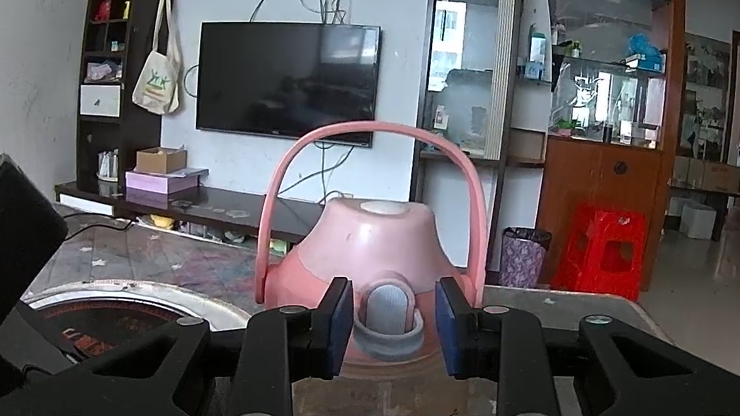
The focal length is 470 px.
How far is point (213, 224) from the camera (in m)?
2.24
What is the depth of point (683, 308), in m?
2.23
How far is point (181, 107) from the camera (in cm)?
264.9
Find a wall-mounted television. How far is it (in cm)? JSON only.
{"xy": [288, 80], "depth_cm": 250.9}
